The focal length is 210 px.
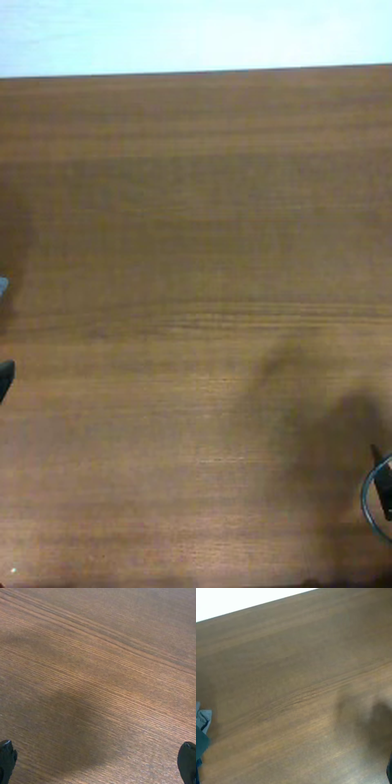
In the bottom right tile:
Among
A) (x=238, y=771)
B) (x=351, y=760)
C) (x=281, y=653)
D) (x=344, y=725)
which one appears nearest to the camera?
(x=238, y=771)

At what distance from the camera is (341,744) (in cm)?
55.0

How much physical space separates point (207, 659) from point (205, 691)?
0.11 metres

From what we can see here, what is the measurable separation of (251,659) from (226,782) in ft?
1.17

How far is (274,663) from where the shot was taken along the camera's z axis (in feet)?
2.13

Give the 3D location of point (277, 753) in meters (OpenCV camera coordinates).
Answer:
(-0.041, 0.174, 0.522)

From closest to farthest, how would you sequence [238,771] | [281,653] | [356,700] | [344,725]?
[238,771], [344,725], [356,700], [281,653]

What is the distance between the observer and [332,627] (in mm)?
742

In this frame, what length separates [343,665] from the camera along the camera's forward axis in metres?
0.67

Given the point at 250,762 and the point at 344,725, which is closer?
the point at 250,762

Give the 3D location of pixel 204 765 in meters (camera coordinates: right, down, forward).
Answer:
(-0.220, 0.195, 0.493)

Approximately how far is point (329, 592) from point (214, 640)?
0.49 metres

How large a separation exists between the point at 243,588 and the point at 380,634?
0.50 metres

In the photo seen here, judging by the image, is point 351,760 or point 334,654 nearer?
point 351,760

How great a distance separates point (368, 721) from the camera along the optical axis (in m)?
0.59

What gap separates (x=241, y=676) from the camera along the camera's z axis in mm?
615

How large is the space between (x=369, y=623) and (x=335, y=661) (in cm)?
22.9

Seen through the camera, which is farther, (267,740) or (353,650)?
(353,650)

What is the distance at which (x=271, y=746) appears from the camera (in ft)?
1.74

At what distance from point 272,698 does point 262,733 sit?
106mm

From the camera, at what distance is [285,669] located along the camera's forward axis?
2.106 ft

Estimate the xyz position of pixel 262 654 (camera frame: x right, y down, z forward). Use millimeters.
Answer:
(-101, -102, 661)

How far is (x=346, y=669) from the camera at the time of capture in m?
0.66
